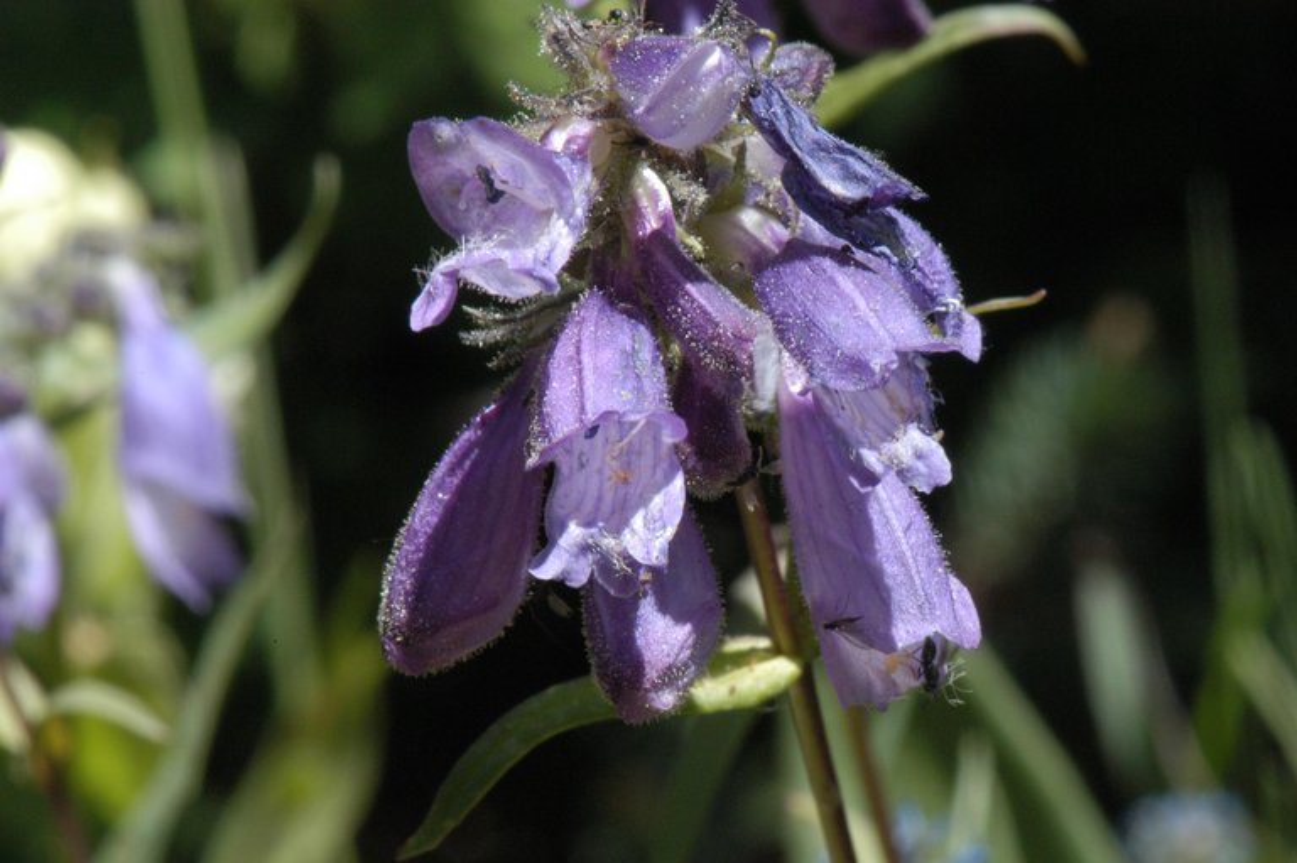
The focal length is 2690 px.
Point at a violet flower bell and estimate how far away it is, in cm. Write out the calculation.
Pixel: (171, 448)
Opposite edges: (130, 262), (205, 607)
Span in the image = √((205 − 130)² + (607 − 262)²) = 353 px
True span ≈ 2.7 cm
Distance from the camera = focal length × true span ÷ span in the image = 2690 × 2.7 ÷ 353 = 20.6 cm
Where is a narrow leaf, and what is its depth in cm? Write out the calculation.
Pixel: (272, 281)
Opposite edges: (213, 355), (340, 171)
Span in the image = √((340 − 213)² + (355 − 171)²) = 224 px
True span ≈ 1.6 cm
Distance from the camera = focal length × true span ÷ span in the image = 2690 × 1.6 ÷ 224 = 19.2 cm
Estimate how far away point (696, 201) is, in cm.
12.8
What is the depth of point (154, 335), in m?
0.209
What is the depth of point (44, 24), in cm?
26.8
